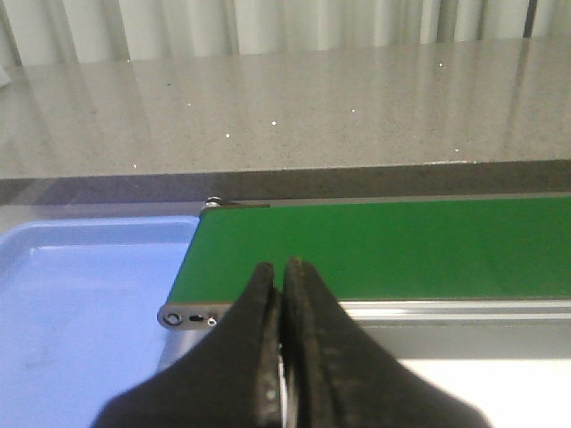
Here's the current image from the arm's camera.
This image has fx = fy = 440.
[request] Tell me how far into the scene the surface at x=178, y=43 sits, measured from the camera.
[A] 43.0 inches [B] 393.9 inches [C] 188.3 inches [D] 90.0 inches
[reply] A
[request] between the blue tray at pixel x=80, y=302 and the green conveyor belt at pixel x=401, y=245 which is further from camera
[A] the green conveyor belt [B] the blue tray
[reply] B
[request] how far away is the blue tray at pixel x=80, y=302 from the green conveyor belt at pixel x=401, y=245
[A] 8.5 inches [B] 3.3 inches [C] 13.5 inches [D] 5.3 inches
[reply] C
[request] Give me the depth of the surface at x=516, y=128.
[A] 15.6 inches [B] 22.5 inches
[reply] B
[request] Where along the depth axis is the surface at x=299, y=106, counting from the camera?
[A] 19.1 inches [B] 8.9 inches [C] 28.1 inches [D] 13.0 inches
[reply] C
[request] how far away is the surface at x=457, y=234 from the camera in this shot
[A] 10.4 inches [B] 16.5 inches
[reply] B
